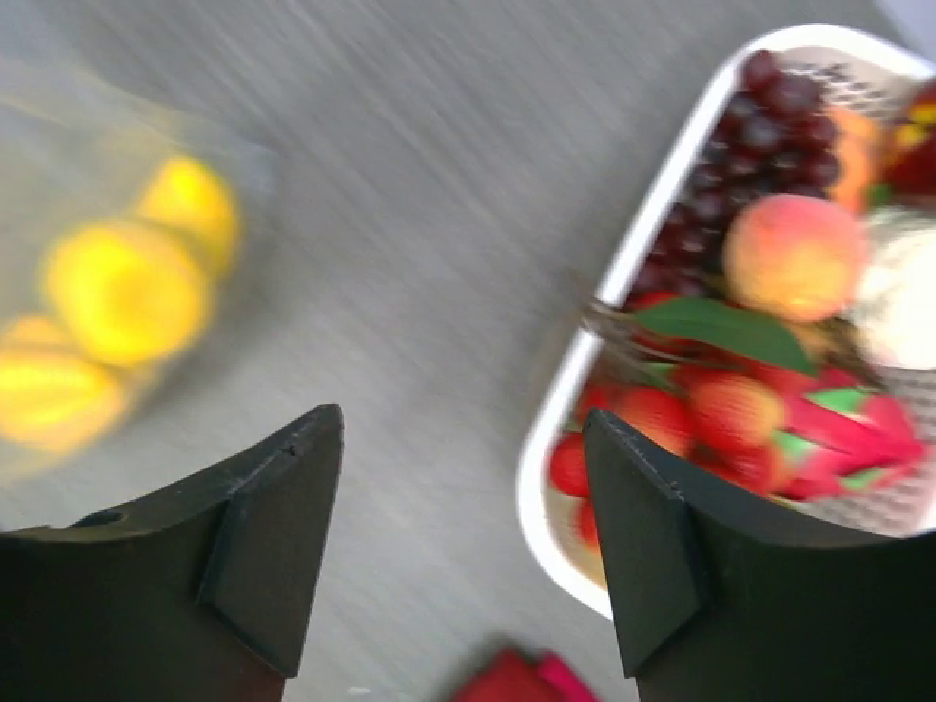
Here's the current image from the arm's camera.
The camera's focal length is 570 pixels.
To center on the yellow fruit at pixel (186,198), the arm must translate left.
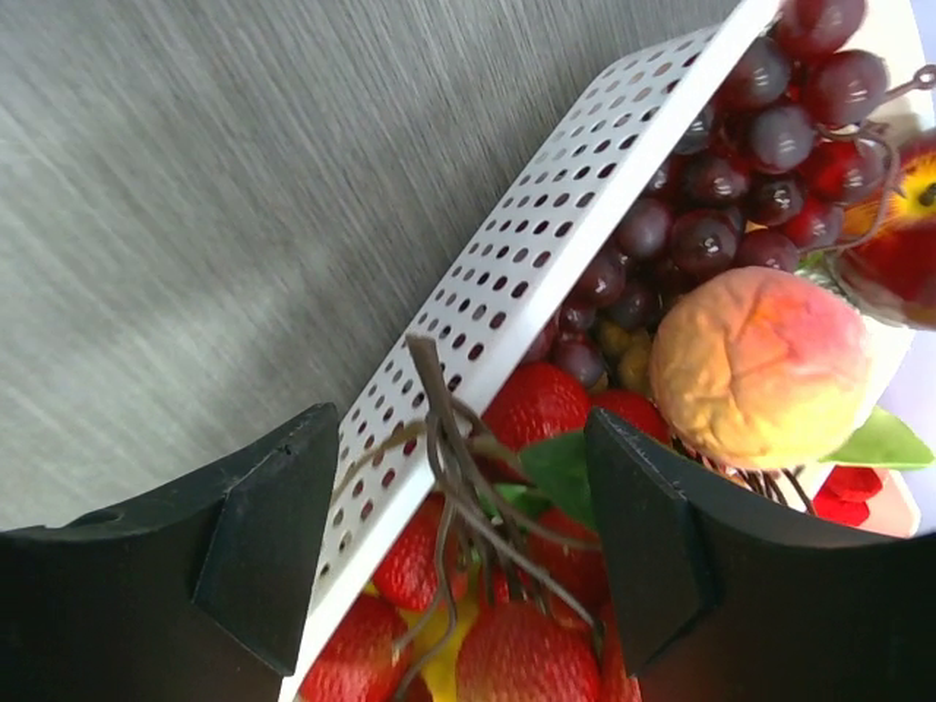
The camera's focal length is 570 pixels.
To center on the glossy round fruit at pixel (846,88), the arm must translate right.
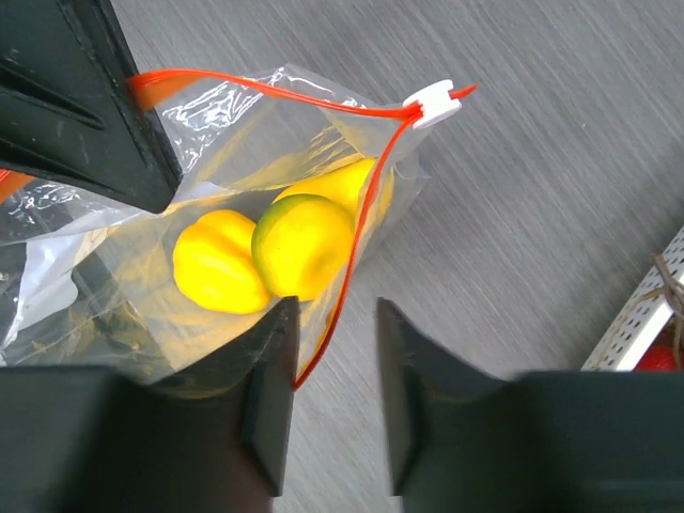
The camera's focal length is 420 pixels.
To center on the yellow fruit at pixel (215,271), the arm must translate left.
